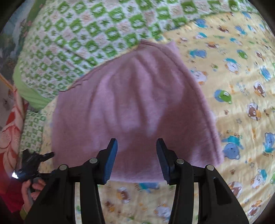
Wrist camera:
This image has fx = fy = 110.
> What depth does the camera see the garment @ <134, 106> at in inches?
6.5
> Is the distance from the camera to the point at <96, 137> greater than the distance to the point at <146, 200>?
yes
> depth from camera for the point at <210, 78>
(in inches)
5.2
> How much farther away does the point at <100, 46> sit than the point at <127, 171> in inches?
5.3
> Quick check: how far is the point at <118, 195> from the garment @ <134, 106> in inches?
6.1
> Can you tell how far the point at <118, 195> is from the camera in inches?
5.5
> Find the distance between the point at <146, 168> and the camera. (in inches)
5.1
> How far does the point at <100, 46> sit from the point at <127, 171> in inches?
13.5
